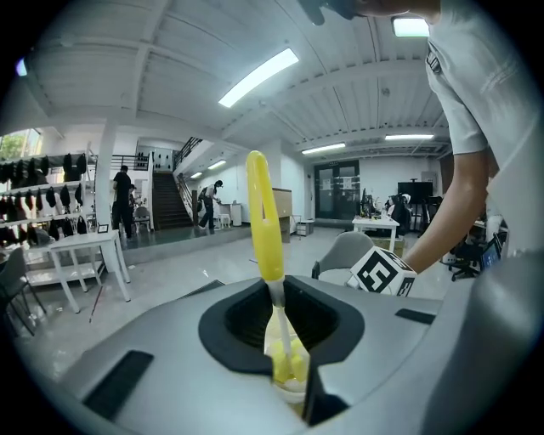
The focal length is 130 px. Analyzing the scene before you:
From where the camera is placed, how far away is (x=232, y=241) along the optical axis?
10.833 feet

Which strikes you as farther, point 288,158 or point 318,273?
point 288,158

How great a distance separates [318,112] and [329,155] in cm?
254.4

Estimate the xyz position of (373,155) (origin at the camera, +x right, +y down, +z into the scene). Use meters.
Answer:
(3.494, -2.074, 3.603)

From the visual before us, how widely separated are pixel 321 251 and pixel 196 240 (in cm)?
283.3

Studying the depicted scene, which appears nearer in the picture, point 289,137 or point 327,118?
point 327,118

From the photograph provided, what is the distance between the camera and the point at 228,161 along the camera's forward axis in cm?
463.9

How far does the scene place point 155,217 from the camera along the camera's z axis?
10.773ft

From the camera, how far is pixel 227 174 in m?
4.727

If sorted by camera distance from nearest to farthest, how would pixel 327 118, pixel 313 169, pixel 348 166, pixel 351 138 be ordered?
pixel 327 118 < pixel 351 138 < pixel 348 166 < pixel 313 169

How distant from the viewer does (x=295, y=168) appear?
13.369ft

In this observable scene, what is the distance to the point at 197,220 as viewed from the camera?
4103mm

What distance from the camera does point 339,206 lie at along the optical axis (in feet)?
16.587

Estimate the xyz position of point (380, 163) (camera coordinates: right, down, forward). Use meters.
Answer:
(3.996, -1.932, 3.815)

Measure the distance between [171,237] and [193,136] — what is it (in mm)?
2477

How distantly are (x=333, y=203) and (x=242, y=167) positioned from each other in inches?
154.67

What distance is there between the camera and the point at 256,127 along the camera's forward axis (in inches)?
111.59

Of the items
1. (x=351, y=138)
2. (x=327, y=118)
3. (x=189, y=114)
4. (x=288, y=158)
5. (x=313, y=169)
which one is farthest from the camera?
(x=313, y=169)

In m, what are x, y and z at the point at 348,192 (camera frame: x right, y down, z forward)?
(3.062, -0.918, 4.772)

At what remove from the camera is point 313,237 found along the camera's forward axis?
12.390 feet

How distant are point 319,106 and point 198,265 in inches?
148.53

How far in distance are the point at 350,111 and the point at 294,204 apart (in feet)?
9.769

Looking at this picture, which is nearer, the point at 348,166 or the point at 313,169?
the point at 348,166

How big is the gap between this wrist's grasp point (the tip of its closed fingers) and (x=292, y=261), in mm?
2346

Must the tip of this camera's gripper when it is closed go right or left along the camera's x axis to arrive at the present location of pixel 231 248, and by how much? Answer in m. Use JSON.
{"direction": "left", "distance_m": 0.992}

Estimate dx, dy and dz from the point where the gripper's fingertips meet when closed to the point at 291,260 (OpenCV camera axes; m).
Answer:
(0.316, 0.807, 2.216)

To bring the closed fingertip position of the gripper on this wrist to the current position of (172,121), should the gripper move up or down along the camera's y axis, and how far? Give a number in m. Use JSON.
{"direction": "up", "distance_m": 1.995}
